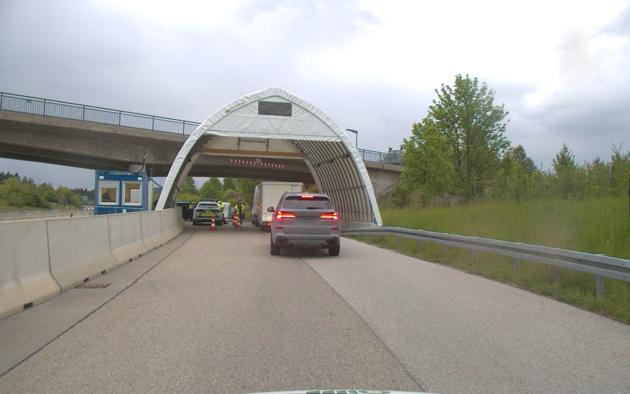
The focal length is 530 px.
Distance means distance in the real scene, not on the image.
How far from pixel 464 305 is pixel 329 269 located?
4.54 m

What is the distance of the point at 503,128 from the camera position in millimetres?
40984

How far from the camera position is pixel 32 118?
115 ft

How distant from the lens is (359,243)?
65.8ft

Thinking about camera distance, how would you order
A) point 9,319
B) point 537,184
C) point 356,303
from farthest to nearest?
point 537,184, point 356,303, point 9,319

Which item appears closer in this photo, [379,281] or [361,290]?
[361,290]

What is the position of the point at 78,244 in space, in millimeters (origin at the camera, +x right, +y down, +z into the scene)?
(-4524, 904, 9911)

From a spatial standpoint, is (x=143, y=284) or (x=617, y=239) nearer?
(x=143, y=284)

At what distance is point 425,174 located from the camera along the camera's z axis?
120 ft

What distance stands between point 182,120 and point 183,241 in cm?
2387

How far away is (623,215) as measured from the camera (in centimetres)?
1175

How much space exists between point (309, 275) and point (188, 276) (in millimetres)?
2419

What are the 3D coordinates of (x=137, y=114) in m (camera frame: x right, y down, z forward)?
(-13.61, -5.65, 39.43)

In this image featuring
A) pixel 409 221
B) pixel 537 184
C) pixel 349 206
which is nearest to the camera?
pixel 409 221

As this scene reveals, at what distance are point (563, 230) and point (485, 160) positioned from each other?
1151 inches

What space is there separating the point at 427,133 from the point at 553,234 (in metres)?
23.1

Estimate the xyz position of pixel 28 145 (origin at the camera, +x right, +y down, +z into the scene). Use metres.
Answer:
(-20.18, -3.16, 36.65)

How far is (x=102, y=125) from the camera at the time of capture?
133 ft

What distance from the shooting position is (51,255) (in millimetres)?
8563

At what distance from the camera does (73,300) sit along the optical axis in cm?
802

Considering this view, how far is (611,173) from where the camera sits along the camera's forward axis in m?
22.0

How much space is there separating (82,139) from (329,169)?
62.4ft

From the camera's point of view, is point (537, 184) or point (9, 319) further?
point (537, 184)
